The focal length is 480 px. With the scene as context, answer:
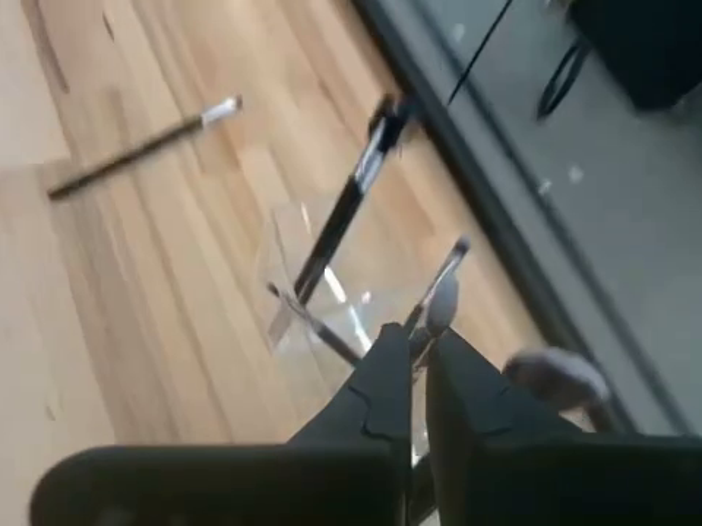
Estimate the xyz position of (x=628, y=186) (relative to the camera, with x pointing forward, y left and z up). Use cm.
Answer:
(182.3, -108.9, 30.1)

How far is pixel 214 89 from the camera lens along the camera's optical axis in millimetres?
343

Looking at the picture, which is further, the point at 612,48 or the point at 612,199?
the point at 612,48

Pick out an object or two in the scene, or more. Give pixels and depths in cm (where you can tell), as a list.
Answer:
- organizer (328,298): 30.7 cm
- brush (438,292)

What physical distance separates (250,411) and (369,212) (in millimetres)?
158

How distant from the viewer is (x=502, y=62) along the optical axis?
1871 millimetres

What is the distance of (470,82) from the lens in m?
1.777

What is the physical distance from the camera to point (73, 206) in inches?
11.03

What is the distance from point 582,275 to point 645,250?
0.342 meters

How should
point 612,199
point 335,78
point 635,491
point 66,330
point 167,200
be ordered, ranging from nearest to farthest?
point 635,491
point 66,330
point 167,200
point 335,78
point 612,199

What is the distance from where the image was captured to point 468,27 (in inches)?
74.89

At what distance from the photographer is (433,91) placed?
1.291 ft

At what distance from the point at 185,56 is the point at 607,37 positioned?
2229 millimetres

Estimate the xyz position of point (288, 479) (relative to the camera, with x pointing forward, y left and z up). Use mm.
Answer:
(35, 5, -16)

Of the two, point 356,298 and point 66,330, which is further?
point 356,298

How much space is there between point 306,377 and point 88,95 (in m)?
0.228

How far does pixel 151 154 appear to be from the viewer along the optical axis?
0.308 metres

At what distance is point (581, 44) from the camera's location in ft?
6.310
